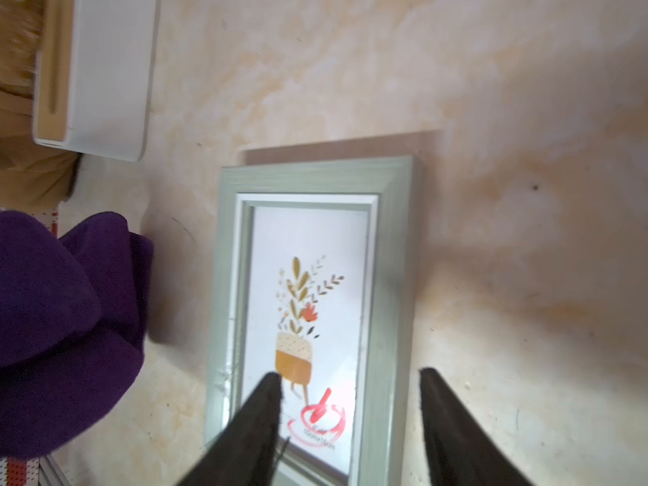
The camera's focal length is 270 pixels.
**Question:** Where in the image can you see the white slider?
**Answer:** not in the image

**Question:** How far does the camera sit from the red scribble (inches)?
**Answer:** approximately 6.6 in

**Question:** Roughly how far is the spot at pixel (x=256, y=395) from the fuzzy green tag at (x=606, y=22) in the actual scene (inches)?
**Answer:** not in frame

